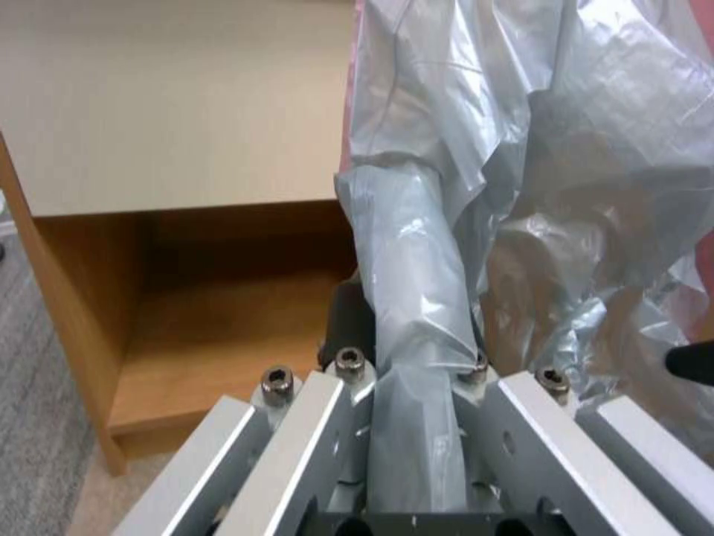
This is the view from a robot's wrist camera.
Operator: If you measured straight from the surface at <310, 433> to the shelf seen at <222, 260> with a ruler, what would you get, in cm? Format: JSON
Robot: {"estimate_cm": 60.3}
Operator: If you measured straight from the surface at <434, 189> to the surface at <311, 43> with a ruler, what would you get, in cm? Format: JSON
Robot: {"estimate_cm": 21.6}
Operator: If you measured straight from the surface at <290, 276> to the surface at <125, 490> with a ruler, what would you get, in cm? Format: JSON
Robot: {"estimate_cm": 31.4}
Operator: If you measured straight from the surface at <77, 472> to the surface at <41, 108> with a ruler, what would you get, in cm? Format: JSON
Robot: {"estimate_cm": 35.2}
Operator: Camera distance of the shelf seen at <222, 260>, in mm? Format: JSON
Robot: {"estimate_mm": 634}
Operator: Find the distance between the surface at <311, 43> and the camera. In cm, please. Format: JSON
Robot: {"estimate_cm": 28.9}
